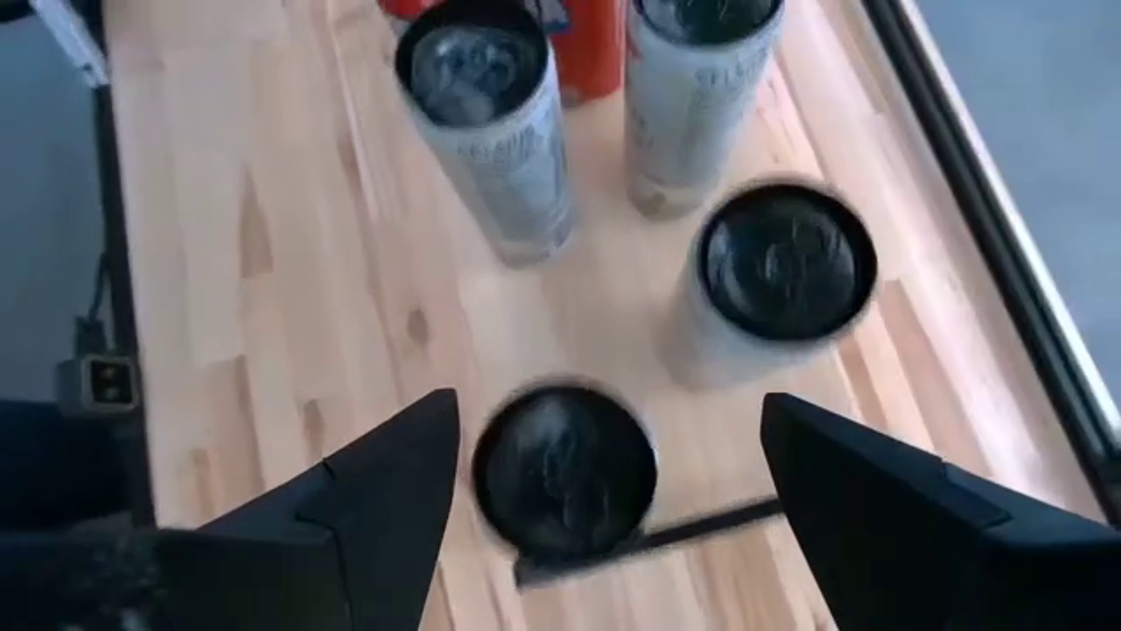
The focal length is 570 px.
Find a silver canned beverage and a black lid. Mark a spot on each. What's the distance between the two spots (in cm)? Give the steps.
Silver canned beverage: pixel (477, 67), depth ≈ 19.7 cm
Black lid: pixel (783, 253), depth ≈ 17.5 cm
Difference across the image ≈ 11.9 cm
Depth difference = 19.7 - 17.5 = 2.2 cm
Distance = √(difference across the image² + depth difference²) = √(11.9² + 2.2²) = 12.1 cm
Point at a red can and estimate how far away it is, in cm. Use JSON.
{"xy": [589, 28], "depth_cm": 28.9}
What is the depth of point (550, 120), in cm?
21.3
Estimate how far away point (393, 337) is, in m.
0.489
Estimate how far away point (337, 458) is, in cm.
7.4
